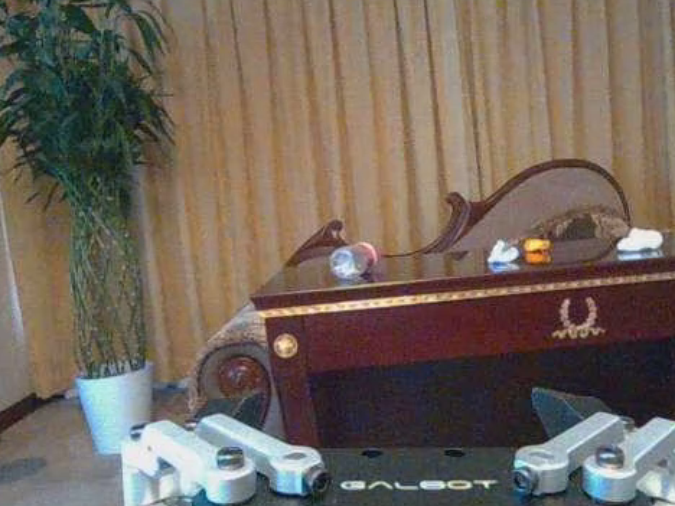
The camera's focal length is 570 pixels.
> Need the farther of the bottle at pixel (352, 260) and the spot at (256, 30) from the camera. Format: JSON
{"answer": "spot at (256, 30)"}
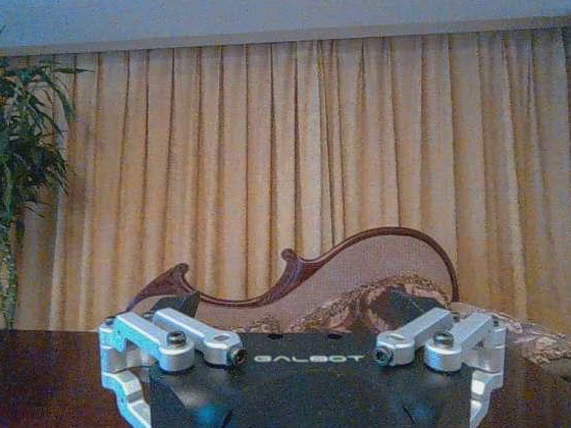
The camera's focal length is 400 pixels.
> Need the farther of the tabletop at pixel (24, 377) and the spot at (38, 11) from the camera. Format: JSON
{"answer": "spot at (38, 11)"}
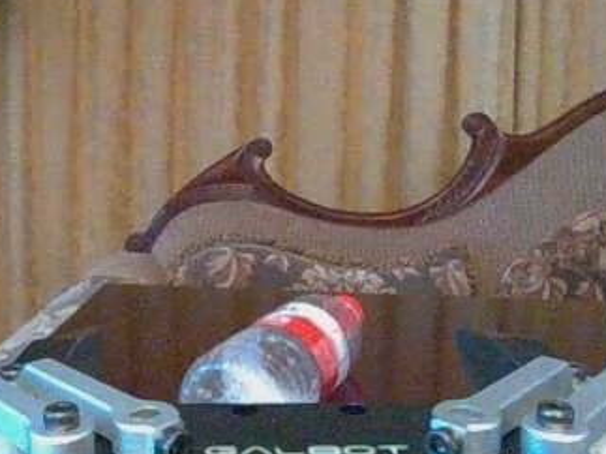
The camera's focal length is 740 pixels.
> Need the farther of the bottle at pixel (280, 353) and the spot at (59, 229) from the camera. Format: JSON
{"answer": "spot at (59, 229)"}
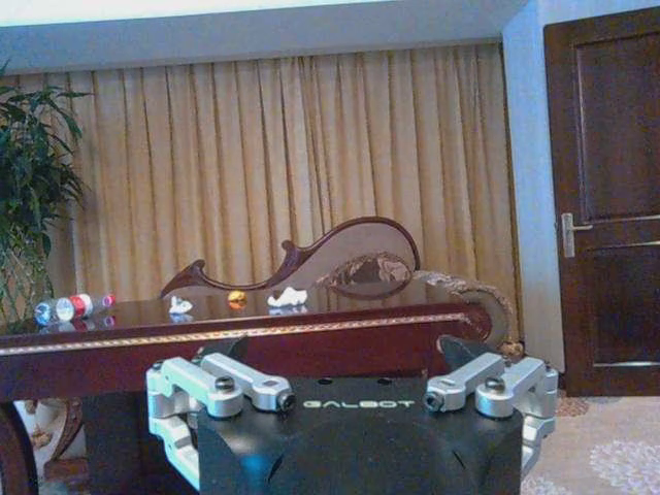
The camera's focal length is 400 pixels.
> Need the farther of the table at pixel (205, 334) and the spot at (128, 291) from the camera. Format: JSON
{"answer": "spot at (128, 291)"}
